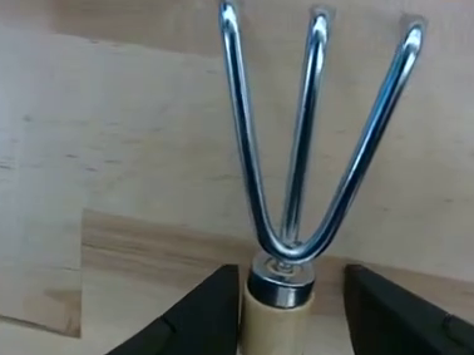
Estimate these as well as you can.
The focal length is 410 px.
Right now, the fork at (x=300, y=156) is 3.5 cm from the gripper tips.
